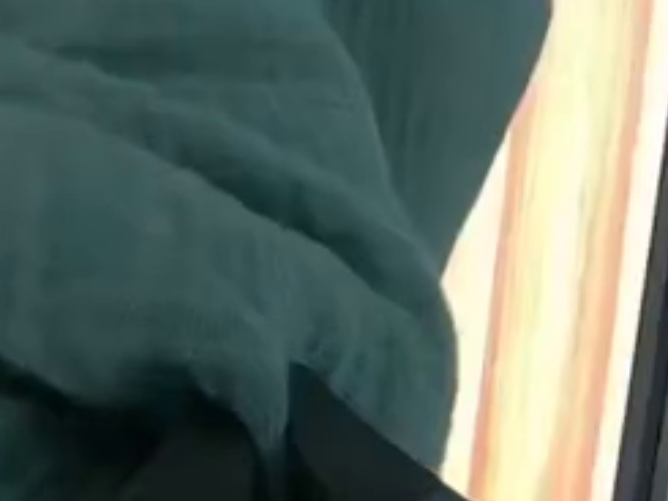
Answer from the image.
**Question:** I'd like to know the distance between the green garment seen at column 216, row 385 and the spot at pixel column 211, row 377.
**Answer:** 1 millimetre.

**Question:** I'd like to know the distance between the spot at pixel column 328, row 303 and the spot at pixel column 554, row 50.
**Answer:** 193 millimetres.

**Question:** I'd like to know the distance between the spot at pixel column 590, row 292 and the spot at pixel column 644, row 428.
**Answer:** 52 millimetres.

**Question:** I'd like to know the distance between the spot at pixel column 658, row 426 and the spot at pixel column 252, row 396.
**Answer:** 255 millimetres.

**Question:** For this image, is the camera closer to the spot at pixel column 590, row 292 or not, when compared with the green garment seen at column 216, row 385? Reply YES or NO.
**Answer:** NO.

